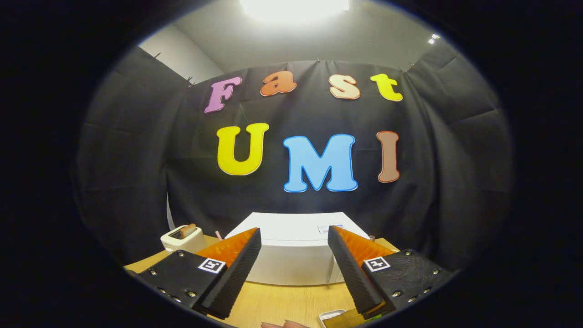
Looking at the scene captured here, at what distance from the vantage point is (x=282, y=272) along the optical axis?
0.322 metres

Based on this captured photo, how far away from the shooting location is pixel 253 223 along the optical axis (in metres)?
0.482

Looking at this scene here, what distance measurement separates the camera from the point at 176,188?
2.444 ft

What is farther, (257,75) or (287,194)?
(257,75)

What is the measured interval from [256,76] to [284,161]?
0.736m

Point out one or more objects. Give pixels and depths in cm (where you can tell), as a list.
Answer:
- white box-shaped microwave (291,248): 32.5 cm
- small cream toaster (183,238): 38.8 cm
- small white-rimmed tray (331,315)
- light wooden bench (278,305)

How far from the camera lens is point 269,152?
0.712 meters

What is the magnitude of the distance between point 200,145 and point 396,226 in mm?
1258

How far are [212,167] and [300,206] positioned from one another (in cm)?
53.3

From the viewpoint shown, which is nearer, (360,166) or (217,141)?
(360,166)

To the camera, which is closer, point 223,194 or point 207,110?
point 223,194

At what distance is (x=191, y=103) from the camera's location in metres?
0.824

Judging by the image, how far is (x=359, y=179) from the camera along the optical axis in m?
0.649

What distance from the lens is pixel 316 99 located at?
725mm

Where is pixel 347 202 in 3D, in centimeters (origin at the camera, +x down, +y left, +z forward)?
(17.1, -24.5, 65.2)

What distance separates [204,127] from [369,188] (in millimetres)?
1014

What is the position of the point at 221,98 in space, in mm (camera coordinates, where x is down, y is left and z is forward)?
(-553, 496, 809)

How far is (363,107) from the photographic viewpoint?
2.256 feet
